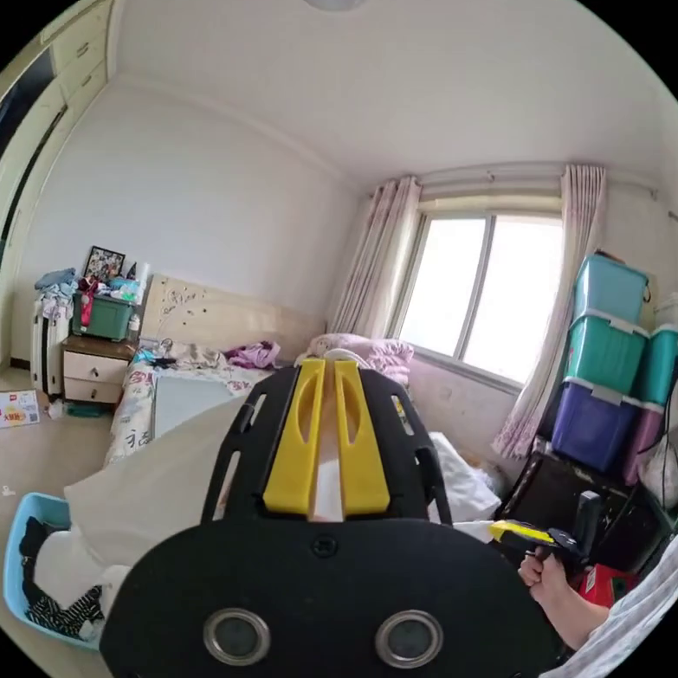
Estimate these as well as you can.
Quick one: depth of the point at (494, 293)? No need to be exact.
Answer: Somewhere near 196 cm.
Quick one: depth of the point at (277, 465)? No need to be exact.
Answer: Somewhere near 7 cm.
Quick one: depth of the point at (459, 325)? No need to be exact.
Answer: Somewhere near 216 cm.
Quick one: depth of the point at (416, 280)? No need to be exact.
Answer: Somewhere near 262 cm.
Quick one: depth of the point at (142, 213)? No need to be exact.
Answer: Somewhere near 157 cm.
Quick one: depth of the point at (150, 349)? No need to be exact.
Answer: Somewhere near 153 cm.
